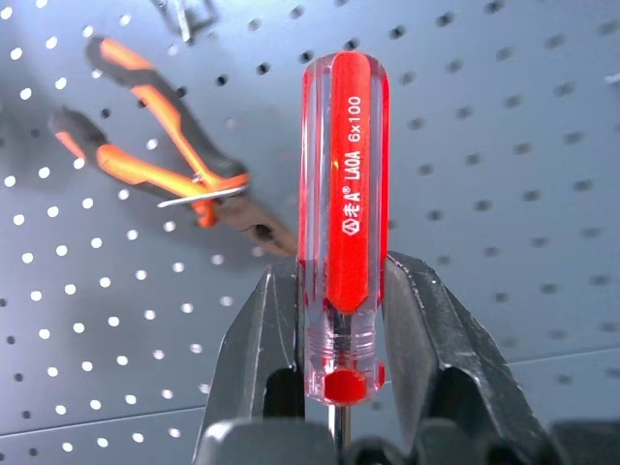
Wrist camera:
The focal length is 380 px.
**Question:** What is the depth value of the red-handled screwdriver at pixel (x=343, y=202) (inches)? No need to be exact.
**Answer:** 4 inches

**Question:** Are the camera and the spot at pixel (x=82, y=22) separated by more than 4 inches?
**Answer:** yes

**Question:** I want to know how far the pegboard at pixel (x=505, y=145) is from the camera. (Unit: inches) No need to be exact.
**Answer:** 8 inches

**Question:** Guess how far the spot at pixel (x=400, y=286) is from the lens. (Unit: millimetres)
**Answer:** 88 millimetres

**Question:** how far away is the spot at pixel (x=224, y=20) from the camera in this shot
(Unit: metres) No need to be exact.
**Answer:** 0.20 metres

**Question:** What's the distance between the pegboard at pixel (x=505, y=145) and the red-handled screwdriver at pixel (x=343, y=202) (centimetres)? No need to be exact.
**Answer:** 14 centimetres

